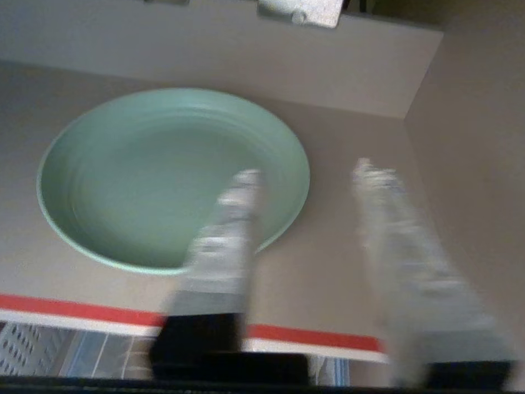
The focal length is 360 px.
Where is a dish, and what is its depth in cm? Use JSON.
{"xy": [170, 171], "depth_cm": 30.5}
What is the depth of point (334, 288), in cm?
25.2
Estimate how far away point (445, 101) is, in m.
0.31
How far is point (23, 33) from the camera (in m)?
0.37
